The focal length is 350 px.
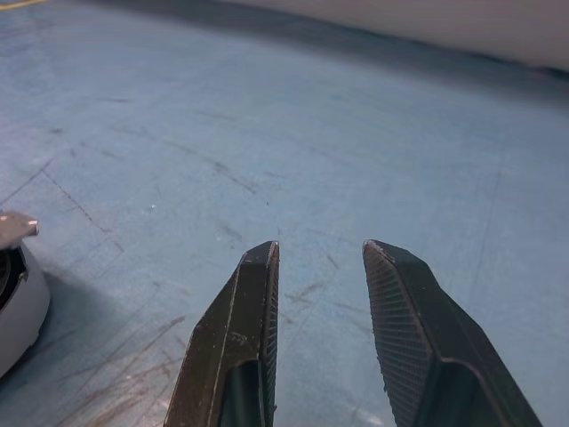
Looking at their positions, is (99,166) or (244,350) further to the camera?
(99,166)

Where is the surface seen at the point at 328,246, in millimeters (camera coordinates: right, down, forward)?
(29, 19, 208)

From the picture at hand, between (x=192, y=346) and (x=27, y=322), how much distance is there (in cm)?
12.6

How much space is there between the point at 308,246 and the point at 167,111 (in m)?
0.20

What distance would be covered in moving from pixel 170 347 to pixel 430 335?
5.21 inches

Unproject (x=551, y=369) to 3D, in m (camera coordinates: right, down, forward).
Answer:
(0.129, 0.073, 0.165)

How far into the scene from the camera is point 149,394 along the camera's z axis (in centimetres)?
14.8

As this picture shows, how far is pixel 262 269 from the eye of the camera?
0.08 metres

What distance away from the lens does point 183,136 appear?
29.2 cm

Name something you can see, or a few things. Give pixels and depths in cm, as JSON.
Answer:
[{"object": "housing", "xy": [13, 298], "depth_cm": 14.1}]

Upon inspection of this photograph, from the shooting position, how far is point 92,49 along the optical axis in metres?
0.43

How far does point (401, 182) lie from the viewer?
0.25 m

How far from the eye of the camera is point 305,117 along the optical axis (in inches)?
12.43

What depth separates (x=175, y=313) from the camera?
0.574 ft

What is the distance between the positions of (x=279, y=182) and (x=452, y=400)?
0.20 m

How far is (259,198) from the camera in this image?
23.7 centimetres

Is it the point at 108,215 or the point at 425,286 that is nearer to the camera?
the point at 425,286

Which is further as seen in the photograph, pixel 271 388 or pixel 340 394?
pixel 340 394
